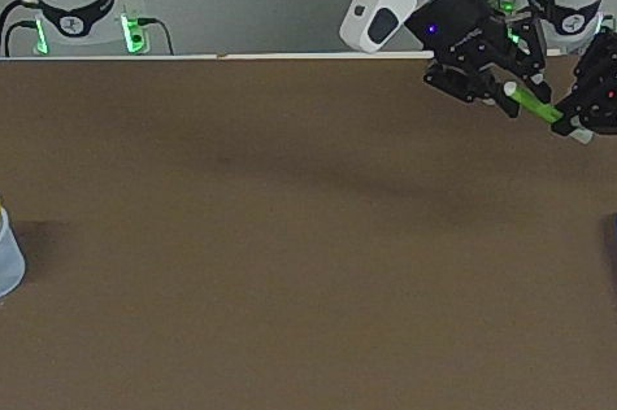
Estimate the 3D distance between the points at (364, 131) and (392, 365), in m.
0.365
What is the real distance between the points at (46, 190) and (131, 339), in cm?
26.6
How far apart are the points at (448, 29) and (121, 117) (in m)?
0.594
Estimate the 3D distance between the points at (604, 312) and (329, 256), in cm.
35.2
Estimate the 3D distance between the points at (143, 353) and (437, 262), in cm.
38.4
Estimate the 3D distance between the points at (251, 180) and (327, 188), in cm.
10.6
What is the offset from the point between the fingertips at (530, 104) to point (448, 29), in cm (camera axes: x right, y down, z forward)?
-10.0, -5.8, -9.3
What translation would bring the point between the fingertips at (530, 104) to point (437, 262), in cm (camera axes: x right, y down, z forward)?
-7.3, 17.9, 19.1
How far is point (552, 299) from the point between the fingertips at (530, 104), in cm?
28.6
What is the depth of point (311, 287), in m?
1.006
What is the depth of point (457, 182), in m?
1.105
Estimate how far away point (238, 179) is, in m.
1.102
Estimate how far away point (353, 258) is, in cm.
103.2
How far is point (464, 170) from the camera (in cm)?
111.5
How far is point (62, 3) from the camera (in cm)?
126.1
